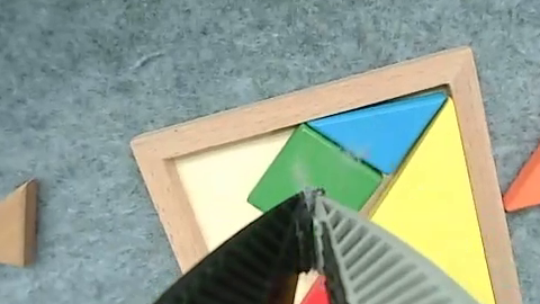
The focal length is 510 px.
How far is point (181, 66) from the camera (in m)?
0.18
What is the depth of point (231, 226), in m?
0.19
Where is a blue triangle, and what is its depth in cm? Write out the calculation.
Location: (380, 132)
Edge pixels: (375, 104), (391, 171)
Apparent size = √((391 − 375)² + (171 − 104)²) = 69 px
Physical size ≈ 2.4 cm
Distance from the camera = focal length × physical size ÷ apparent size = 510 × 2.4 ÷ 69 = 17.7 cm
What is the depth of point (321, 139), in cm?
17.5
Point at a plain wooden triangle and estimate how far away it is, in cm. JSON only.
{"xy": [8, 224], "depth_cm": 18.4}
